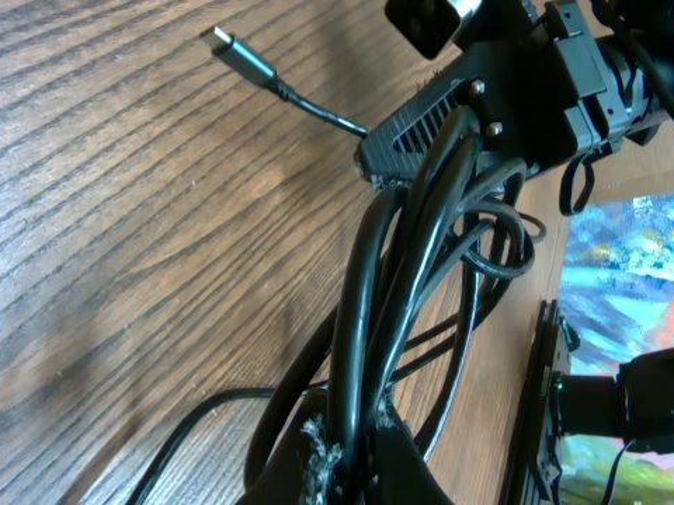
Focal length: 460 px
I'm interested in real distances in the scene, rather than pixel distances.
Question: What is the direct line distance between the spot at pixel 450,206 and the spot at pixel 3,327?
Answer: 0.128 meters

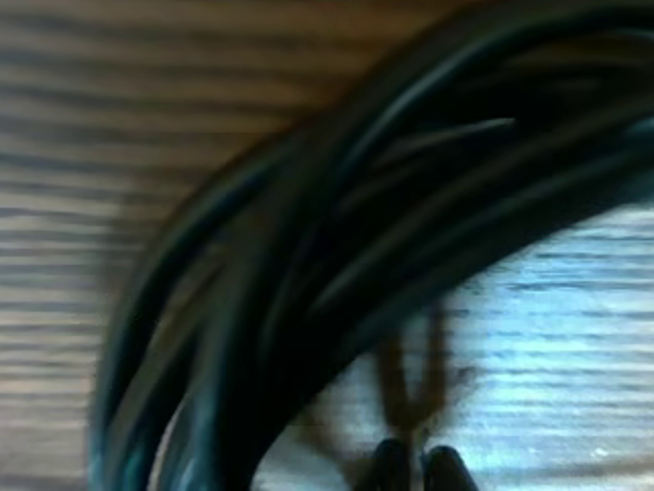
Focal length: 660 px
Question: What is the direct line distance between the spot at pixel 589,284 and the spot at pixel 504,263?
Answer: 0.011 meters

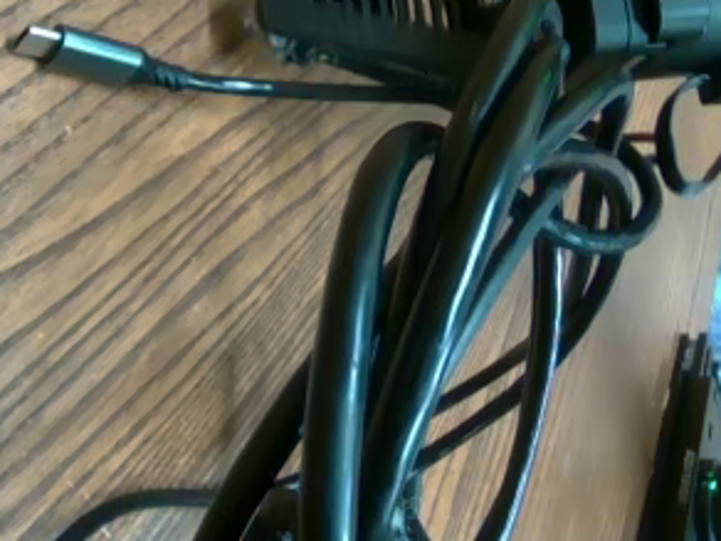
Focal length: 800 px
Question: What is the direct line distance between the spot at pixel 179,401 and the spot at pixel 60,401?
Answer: 0.035 meters

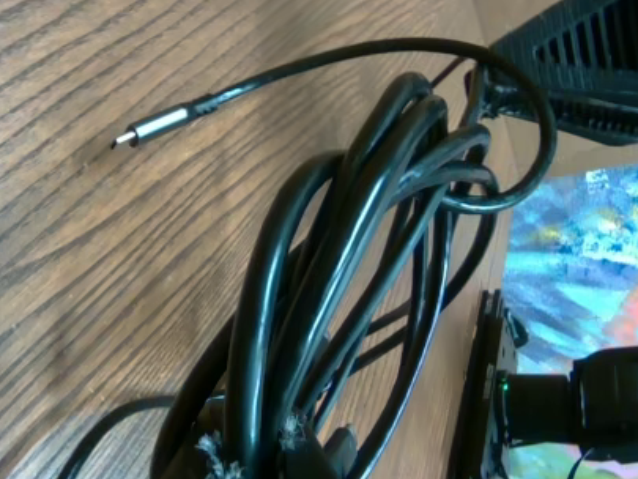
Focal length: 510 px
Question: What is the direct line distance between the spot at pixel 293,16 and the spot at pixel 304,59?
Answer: 0.027 meters

